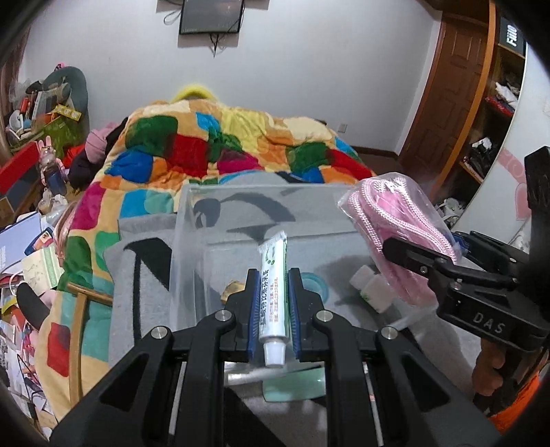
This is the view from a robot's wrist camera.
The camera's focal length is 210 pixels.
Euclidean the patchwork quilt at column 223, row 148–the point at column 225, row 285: 21.1 inches
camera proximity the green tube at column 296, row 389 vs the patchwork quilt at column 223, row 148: The green tube
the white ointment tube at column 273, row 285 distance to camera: 4.2 inches
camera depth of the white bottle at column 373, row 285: 7.0 inches
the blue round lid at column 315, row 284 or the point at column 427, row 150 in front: The blue round lid at column 315, row 284
